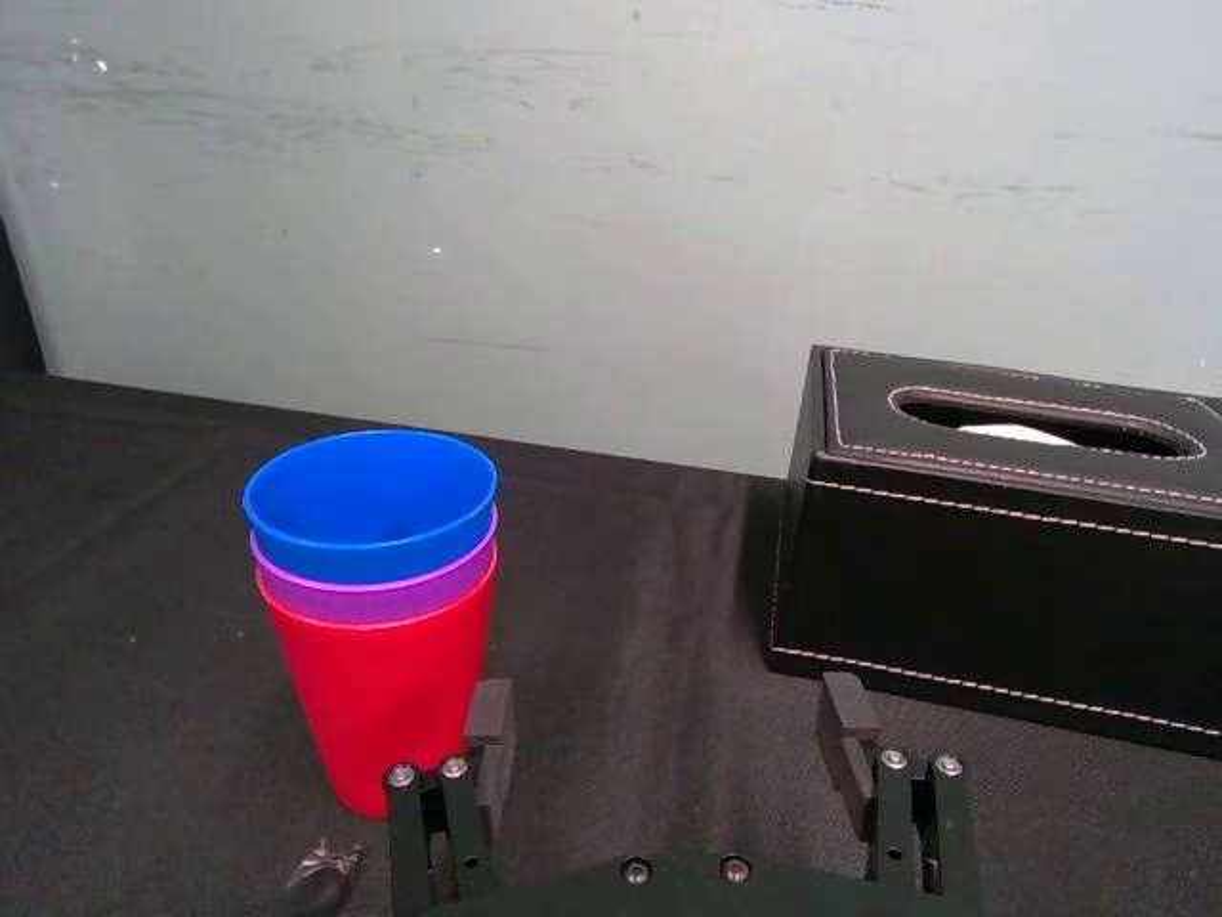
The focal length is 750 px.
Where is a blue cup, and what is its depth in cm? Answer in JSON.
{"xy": [375, 505], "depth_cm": 22.8}
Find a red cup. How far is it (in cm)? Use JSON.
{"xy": [384, 688], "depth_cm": 18.6}
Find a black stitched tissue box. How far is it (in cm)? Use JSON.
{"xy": [982, 568], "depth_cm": 25.4}
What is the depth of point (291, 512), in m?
0.207
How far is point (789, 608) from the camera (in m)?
0.279
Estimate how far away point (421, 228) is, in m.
0.703
